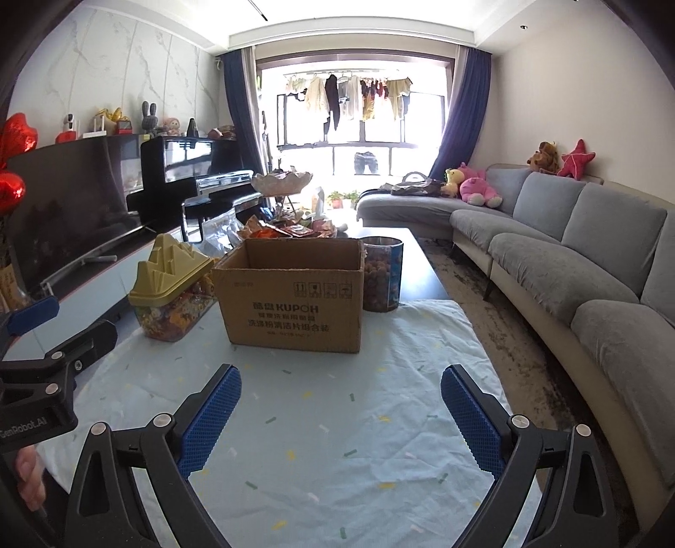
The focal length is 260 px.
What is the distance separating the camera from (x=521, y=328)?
1086 millimetres

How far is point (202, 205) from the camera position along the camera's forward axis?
202.2cm

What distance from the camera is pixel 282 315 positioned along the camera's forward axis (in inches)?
15.40

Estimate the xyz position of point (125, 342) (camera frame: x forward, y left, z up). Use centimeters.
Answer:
(40.7, 46.3, -11.3)

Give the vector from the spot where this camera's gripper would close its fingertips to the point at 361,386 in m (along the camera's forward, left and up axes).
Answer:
(0.224, -0.028, -0.101)

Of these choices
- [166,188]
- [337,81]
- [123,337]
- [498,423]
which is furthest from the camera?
[337,81]

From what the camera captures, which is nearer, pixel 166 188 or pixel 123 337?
pixel 123 337

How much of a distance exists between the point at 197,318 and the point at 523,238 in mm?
1340

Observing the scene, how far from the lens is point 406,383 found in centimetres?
35.4

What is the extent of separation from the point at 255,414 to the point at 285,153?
4.442 meters

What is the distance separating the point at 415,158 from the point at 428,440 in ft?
13.756

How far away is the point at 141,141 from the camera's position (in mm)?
1270

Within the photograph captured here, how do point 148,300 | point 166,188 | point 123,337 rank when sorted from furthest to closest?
1. point 166,188
2. point 123,337
3. point 148,300

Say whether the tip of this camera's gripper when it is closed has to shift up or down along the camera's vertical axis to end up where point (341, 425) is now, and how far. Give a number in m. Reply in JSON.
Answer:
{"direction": "down", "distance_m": 0.132}

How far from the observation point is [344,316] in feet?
1.251

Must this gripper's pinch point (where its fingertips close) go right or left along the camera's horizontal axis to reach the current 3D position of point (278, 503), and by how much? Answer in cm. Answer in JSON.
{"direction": "left", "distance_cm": 6.5}

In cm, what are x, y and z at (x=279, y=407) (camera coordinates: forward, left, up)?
(31.7, 8.2, -15.7)

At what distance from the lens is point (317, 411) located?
0.314 metres

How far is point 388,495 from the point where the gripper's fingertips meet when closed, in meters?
0.197

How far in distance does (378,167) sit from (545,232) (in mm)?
3176

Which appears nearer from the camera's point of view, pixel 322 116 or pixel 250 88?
pixel 250 88

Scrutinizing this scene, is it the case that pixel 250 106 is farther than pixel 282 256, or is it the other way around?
pixel 250 106

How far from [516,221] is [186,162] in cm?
261.3

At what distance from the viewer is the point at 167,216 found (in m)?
1.555

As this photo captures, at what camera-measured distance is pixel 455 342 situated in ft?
1.412

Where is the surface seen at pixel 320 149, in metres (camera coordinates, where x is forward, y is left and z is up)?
(3.843, 0.336, 2.340)

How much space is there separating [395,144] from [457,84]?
167.7 cm
